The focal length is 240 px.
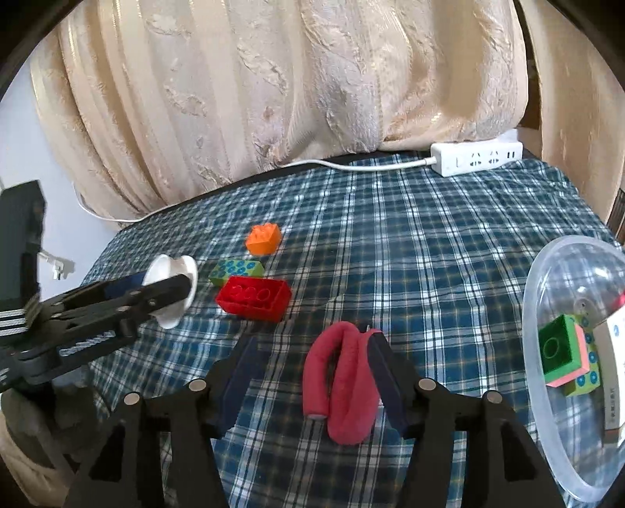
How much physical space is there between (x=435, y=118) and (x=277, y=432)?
1.466 ft

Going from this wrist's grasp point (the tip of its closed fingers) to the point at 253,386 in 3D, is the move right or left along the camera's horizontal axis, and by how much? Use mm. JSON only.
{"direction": "left", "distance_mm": 46}

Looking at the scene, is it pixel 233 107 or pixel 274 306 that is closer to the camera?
pixel 274 306

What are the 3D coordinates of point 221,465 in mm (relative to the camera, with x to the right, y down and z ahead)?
(-66, 135, 121)

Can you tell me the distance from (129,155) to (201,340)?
20.87 inches

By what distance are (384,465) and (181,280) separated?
0.18 metres

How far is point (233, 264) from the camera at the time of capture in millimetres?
253

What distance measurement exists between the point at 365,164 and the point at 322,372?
0.34m

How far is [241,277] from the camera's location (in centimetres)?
21.8

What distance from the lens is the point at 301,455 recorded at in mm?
120

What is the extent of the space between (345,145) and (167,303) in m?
0.36

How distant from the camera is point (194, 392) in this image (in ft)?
0.23

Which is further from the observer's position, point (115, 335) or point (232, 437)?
point (232, 437)

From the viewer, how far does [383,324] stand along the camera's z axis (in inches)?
6.69

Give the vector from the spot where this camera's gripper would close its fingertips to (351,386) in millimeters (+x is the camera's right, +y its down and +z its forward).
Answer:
(22, 31, 3)

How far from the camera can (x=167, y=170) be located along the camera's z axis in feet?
1.54

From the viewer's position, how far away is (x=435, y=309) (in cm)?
16.3

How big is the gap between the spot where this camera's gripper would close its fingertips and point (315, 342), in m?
0.04

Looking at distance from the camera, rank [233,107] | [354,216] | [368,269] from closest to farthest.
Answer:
1. [368,269]
2. [354,216]
3. [233,107]

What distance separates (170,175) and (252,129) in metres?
0.26

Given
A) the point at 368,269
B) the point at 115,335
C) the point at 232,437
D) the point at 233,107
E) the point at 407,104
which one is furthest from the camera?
the point at 233,107

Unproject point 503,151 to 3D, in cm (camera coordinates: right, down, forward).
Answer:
(29.9, -19.4, 25.4)

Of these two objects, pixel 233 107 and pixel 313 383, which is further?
pixel 233 107

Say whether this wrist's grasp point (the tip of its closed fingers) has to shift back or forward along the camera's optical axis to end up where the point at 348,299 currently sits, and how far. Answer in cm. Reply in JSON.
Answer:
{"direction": "forward", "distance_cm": 6.6}

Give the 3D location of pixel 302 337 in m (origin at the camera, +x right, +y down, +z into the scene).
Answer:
(-0.009, 0.049, 0.182)

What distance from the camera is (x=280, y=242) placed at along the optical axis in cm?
27.8

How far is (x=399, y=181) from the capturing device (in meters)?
0.31
